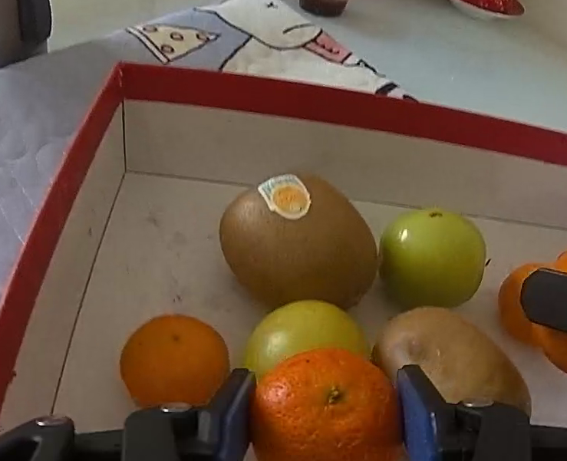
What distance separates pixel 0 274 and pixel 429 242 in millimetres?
191

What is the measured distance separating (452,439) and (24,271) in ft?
0.440

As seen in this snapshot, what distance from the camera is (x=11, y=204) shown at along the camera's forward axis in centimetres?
26.6

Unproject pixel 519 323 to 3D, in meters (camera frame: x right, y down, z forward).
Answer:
(0.108, 0.043, 0.245)

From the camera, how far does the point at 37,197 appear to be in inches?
10.74

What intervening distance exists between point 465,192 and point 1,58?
0.312 metres

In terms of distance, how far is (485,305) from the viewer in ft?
0.866

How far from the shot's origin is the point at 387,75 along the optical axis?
0.465 meters

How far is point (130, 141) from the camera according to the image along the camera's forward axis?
0.282 m

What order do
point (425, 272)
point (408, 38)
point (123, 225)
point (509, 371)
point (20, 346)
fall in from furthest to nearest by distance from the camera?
point (408, 38) → point (123, 225) → point (425, 272) → point (509, 371) → point (20, 346)

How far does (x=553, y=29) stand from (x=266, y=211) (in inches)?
22.98

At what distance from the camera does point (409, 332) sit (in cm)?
19.7

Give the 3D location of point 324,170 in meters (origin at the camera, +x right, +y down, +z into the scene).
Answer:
(0.021, -0.031, 0.292)

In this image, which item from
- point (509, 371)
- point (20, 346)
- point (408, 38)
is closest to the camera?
point (20, 346)

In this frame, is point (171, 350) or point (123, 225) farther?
point (123, 225)

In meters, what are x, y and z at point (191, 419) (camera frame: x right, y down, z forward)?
(-0.019, 0.037, 0.108)

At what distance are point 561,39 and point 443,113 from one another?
0.483m

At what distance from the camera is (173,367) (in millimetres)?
189

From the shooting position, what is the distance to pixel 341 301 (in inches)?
8.82

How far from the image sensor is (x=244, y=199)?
230 millimetres

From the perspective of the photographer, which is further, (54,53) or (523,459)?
(54,53)

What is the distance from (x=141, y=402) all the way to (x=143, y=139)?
141 mm

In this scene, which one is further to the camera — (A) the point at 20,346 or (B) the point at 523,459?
(A) the point at 20,346
